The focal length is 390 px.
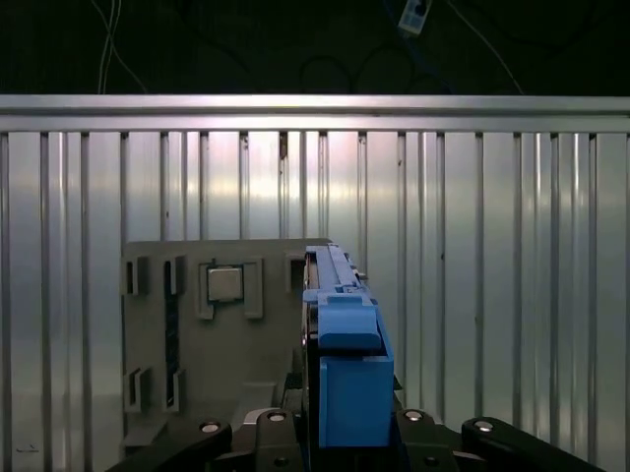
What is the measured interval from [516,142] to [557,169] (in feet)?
0.17

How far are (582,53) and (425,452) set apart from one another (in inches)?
61.77

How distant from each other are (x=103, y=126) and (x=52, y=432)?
0.31 metres

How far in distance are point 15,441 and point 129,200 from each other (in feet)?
0.88

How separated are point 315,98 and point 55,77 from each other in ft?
4.04

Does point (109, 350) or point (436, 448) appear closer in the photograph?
point (436, 448)

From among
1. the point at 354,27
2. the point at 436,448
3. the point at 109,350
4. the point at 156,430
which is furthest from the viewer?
the point at 354,27

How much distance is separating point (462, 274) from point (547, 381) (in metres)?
0.14

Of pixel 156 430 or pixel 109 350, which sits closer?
pixel 156 430

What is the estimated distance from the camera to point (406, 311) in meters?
0.40

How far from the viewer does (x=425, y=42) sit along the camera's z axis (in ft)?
4.05

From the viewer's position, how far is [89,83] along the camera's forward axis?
4.035ft

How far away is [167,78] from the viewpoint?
1230mm

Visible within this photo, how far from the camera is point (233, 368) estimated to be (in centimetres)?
38.6

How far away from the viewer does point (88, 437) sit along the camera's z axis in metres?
0.39

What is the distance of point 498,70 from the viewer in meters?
1.24

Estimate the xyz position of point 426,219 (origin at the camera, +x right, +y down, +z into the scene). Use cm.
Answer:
(11.6, -2.1, 39.8)

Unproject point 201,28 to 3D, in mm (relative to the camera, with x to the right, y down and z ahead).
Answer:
(-353, -673, 1225)

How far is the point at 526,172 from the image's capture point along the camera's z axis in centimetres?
39.9

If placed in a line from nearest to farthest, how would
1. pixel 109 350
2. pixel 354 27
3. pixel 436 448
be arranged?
pixel 436 448 < pixel 109 350 < pixel 354 27

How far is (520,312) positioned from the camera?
400 millimetres

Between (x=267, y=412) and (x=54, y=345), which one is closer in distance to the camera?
(x=267, y=412)

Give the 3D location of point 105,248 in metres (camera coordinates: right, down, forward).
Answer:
(-0.209, 0.008, 0.391)
